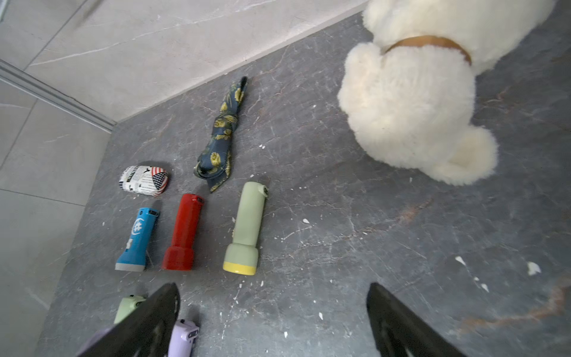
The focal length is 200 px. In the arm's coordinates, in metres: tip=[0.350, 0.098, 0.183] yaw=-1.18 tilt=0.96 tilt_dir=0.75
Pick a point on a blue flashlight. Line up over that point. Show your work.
Blue flashlight: pixel (131, 259)
Spot straight below the gripper: (340, 282)
Gap right in the picture ≈ -0.366 m
Gap up in the picture ≈ 0.027 m
Picture right, in the arm's axes = (cos(yaw), sin(yaw)) = (cos(-1.18), sin(-1.18)) = (0.381, -0.925)
Picture up, in the arm's axes = (-sin(yaw), cos(yaw)) = (0.925, 0.381)
Move = gap right × picture right + gap up × picture up = -0.366 × (0.381, -0.925) + 0.027 × (0.925, 0.381) = (-0.114, 0.349) m
Goal = tip + move = (0.350, 0.098) + (-0.114, 0.349) = (0.236, 0.447) m
Distance to move = √((-0.114)² + 0.349²) = 0.367 m
Lined up to begin with (within 0.02 m)? 0.367 ≥ 0.02, so no
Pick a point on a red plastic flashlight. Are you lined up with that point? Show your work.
Red plastic flashlight: pixel (179, 255)
Spot straight below the gripper: (340, 282)
Gap right in the picture ≈ -0.241 m
Gap up in the picture ≈ 0.030 m
Picture right, in the arm's axes = (cos(yaw), sin(yaw)) = (cos(-1.18), sin(-1.18)) = (0.381, -0.925)
Picture up, in the arm's axes = (-sin(yaw), cos(yaw)) = (0.925, 0.381)
Move = gap right × picture right + gap up × picture up = -0.241 × (0.381, -0.925) + 0.030 × (0.925, 0.381) = (-0.064, 0.234) m
Goal = tip + move = (0.350, 0.098) + (-0.064, 0.234) = (0.286, 0.332) m
Distance to move = √((-0.064)² + 0.234²) = 0.243 m
Lined up (within 0.02 m)? 0.243 ≥ 0.02, so no
